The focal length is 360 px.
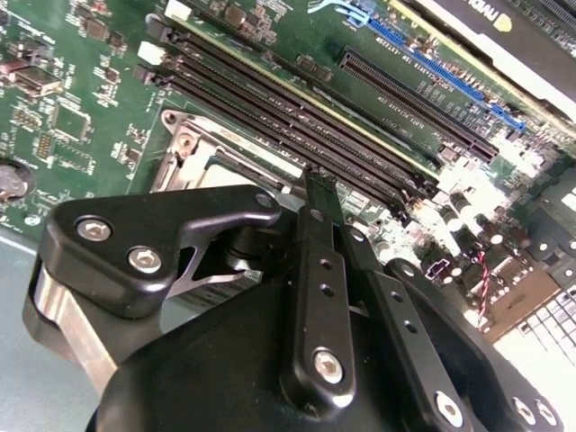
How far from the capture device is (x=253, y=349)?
0.068 meters

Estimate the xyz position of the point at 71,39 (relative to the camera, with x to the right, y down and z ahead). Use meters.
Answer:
(-0.100, -0.081, 0.163)

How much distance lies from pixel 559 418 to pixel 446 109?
134 millimetres

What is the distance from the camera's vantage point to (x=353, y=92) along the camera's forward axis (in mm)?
169

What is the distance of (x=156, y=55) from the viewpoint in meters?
0.149

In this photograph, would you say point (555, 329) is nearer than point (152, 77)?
No

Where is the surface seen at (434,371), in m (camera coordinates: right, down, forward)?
(0.030, 0.032, 0.072)

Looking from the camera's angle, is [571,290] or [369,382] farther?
[571,290]

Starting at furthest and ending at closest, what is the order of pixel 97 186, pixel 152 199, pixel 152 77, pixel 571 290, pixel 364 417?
pixel 97 186 → pixel 571 290 → pixel 152 77 → pixel 152 199 → pixel 364 417

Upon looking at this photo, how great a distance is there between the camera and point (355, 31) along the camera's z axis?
156 millimetres

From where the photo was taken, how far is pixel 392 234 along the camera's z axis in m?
0.209

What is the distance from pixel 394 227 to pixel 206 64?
133 mm

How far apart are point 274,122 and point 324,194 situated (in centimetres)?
5.4

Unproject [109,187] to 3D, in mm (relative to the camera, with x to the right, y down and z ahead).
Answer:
(-102, -15, 202)

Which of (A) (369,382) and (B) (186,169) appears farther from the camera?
(B) (186,169)

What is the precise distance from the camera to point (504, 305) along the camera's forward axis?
20.2 cm

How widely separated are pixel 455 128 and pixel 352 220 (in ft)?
0.230

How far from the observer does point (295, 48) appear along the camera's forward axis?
161mm

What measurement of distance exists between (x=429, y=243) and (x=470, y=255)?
0.077 feet

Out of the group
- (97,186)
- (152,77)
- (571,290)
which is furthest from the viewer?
(97,186)

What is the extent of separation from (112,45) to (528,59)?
16.4 centimetres

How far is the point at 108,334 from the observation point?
0.066 meters

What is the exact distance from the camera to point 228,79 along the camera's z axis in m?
0.167
